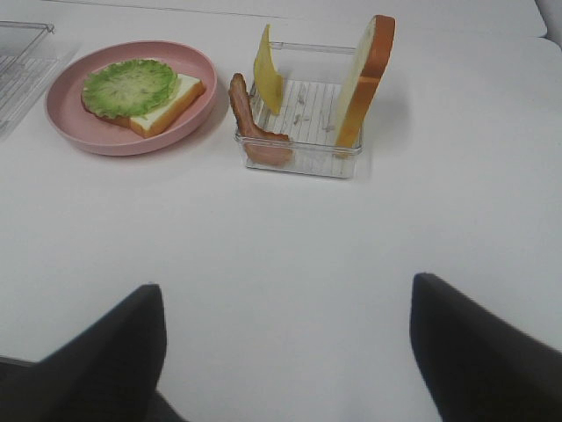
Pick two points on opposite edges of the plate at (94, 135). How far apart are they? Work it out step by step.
Real size ≈ 20.1 cm
Edge pixels: (46, 98), (215, 98)
Size in the image = 215 - 46 = 169 px
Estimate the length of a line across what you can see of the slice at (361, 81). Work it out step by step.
Real size ≈ 13.2 cm
Edge pixels: (338, 145), (386, 17)
Size in the image = √((386 - 338)² + (145 - 17)²) = 137 px
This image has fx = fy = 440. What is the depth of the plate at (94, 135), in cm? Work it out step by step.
Depth = focal length · real size / size in the image = 440 · 20.1 / 169 = 52.3 cm
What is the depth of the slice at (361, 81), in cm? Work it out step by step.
Depth = focal length · real size / size in the image = 440 · 13.2 / 137 = 42.4 cm
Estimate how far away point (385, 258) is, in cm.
41.1
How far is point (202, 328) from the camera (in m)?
0.370
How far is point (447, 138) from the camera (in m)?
0.517
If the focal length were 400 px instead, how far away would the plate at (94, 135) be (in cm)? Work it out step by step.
Depth = focal length · real size / size in the image = 400 · 20.1 / 169 = 47.6 cm
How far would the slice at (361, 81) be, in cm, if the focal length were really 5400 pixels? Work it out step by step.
Depth = focal length · real size / size in the image = 5400 · 13.2 / 137 = 520.3 cm
